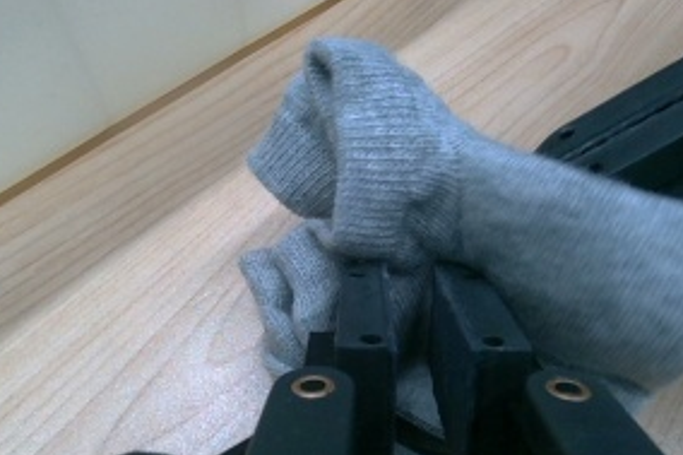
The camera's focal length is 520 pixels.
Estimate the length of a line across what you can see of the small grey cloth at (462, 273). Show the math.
Actual size ~ 7.9 cm
Edge pixels: (255, 175), (679, 376)
Size in pixels = sqrt((679 - 255)**2 + (376 - 175)**2) = 469 px
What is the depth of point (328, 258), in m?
0.105
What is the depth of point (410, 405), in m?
0.097
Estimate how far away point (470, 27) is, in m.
0.203
